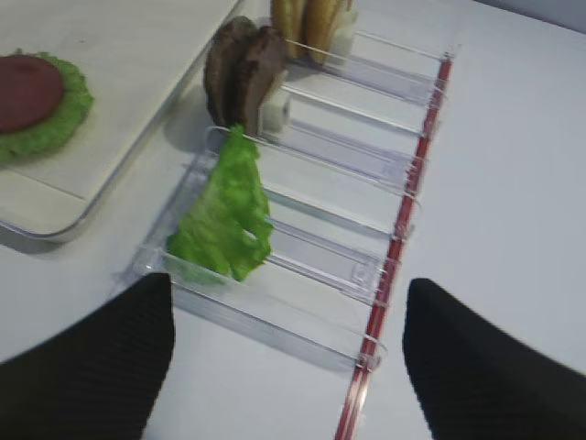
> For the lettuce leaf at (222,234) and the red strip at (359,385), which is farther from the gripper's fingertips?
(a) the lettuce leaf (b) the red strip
b
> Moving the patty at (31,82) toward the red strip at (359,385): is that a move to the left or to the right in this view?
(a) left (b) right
b
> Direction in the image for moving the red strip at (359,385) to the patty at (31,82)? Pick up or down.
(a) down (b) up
b
